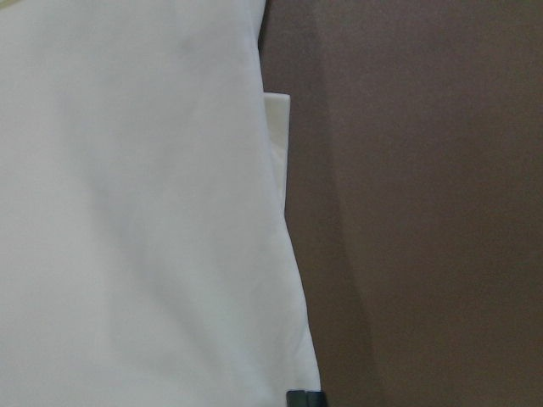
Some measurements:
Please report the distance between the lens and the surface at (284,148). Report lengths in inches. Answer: 6.8 inches
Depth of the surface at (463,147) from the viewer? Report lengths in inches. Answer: 6.4 inches
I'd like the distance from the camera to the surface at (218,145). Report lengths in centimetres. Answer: 17.4 centimetres
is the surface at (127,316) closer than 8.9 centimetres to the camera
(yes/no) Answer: no
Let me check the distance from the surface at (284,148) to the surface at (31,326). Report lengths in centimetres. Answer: 14.9 centimetres
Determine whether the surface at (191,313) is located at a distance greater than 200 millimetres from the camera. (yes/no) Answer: no
